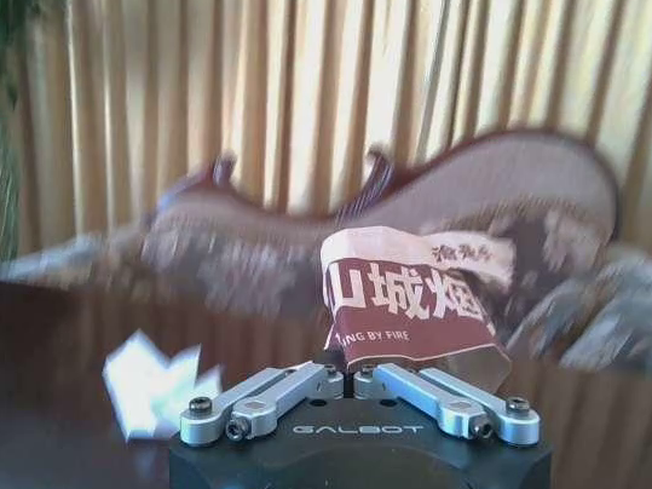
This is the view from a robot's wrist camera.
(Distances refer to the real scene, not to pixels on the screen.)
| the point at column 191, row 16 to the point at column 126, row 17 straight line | 0.34 m |
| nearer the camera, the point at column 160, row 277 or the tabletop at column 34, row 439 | the tabletop at column 34, row 439 |
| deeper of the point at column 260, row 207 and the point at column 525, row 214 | the point at column 260, row 207 |
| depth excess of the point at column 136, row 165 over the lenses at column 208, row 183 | not in view |
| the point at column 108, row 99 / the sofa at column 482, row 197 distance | 1.89 m |
